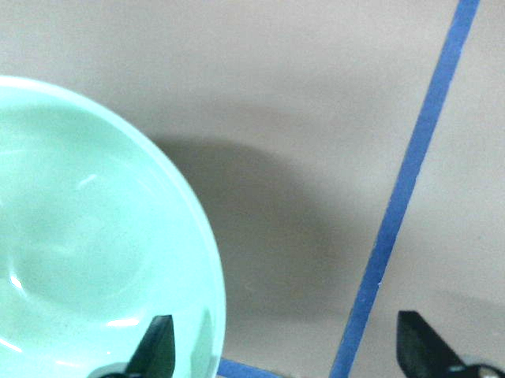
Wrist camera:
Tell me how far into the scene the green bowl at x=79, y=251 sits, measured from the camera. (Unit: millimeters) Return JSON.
{"answer_mm": 180}

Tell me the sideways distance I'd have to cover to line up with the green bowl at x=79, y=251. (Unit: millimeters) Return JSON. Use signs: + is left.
{"left_mm": 99}

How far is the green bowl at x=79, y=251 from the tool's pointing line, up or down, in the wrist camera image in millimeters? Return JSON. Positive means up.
{"up_mm": 25}

